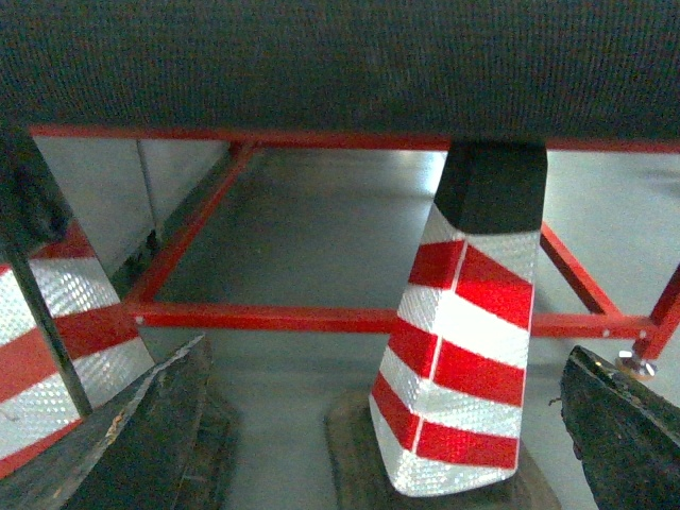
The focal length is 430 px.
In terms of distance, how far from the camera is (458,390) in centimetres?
56.5

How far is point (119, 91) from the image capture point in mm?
130

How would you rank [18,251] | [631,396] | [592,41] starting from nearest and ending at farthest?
[631,396] → [592,41] → [18,251]

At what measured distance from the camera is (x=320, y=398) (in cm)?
90.0

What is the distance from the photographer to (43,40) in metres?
0.118

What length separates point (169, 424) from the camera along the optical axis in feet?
0.268

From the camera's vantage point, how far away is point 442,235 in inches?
20.24

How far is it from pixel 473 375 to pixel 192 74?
0.520 meters

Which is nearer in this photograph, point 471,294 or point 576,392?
point 576,392

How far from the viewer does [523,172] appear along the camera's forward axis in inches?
18.08

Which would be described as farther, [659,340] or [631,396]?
[659,340]

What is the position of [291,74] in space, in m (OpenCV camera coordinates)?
(-0.017, -0.056, 0.124)

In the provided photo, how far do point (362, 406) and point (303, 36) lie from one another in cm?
81.7

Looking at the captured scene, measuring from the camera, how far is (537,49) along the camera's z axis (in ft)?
0.373

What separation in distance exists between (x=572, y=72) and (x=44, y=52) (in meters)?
0.147

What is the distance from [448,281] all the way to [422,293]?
68 mm

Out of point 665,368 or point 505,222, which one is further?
point 665,368

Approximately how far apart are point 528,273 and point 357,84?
17.43 inches

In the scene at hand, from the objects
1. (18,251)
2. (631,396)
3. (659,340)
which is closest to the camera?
(631,396)

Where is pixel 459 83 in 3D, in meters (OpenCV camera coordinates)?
(0.031, -0.052, 0.121)

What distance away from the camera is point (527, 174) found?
1.513 feet

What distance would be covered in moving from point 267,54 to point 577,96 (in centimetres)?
9.0

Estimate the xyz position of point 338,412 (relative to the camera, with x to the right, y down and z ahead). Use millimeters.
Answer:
(-26, 291, 849)
